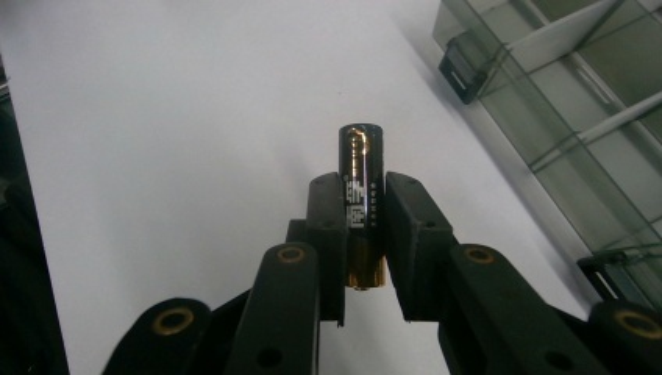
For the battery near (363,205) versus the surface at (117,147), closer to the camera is the battery near (363,205).
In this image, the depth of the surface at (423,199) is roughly 8.1 cm.
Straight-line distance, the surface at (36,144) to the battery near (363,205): 21.4 cm.
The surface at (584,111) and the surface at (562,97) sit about 1.3 cm from each other.
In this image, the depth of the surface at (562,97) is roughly 18.1 cm.
